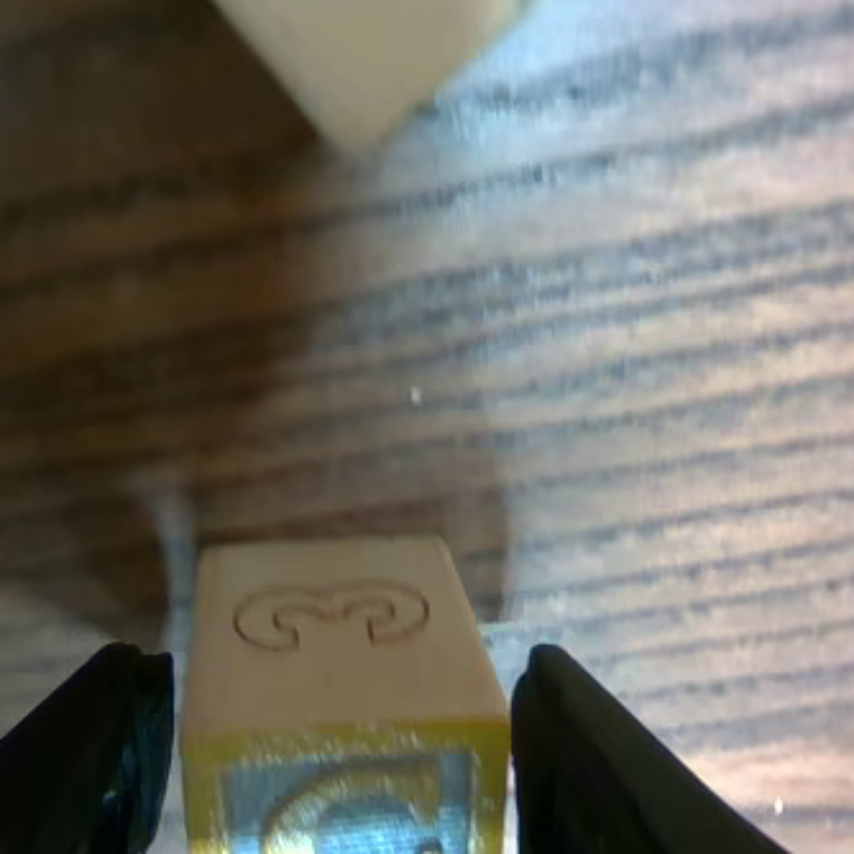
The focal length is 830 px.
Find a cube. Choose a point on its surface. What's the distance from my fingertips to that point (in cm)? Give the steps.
Where the fingertips would meet: at (305, 692), depth ~ 9.5 cm
Cube: at (343, 724), depth ~ 7.4 cm
Forward = object depth - fingertip depth = 7.4 - 9.5 = -2.1 cm
Right of the fingertips ~ 0.4 cm
Down from the fingertips ~ -0.5 cm
Distance = sqrt(forward**2 + right**2 + down**2) = sqrt((-2.1)**2 + 0.4**2 + (-0.5)**2) = 2.2 cm
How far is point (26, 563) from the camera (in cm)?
9.9
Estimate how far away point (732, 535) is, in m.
0.102
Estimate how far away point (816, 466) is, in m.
0.099
